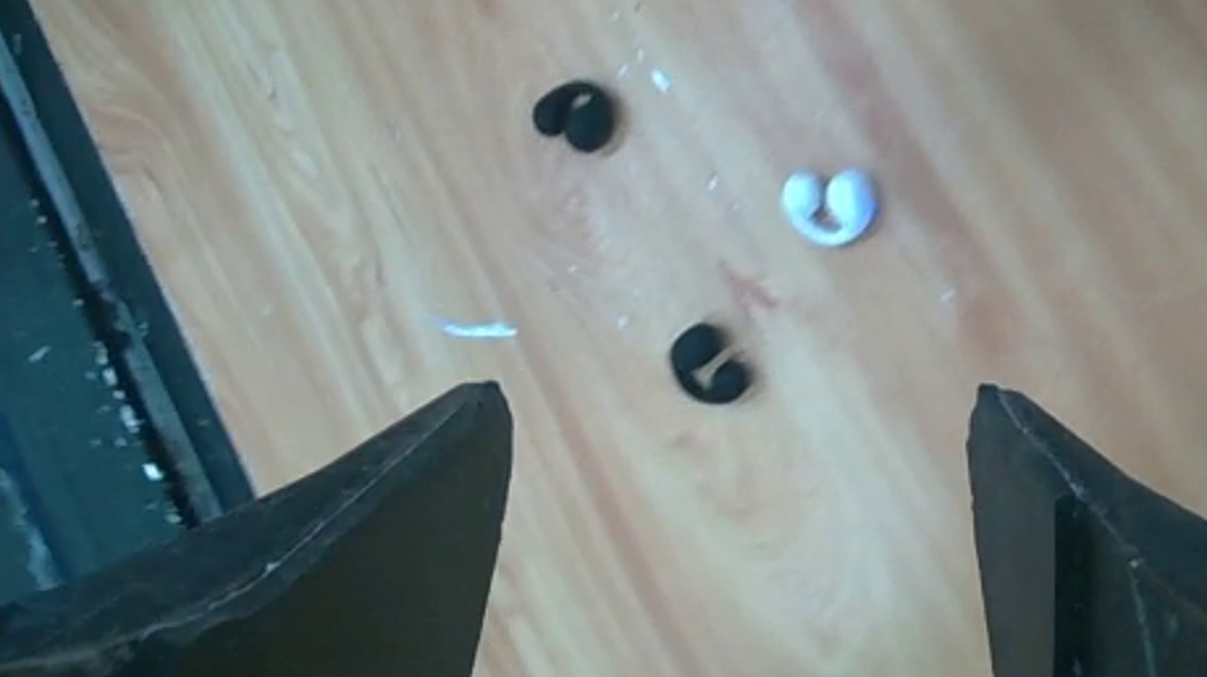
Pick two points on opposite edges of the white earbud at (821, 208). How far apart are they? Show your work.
Physical span ≈ 2.8 cm
Edge pixels: (785, 210), (877, 205)
Apparent span = √((877 − 785)² + (210 − 205)²) = 92 px
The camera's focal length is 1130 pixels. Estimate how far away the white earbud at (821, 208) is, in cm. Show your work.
Depth = focal length × physical span / apparent span = 1130 × 2.8 / 92 = 34.4 cm
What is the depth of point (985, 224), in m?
0.34
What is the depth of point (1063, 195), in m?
0.33
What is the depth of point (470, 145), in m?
0.39
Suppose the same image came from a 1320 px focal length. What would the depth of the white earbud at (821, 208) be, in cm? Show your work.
Depth = focal length × physical span / apparent span = 1320 × 2.8 / 92 = 40.2 cm
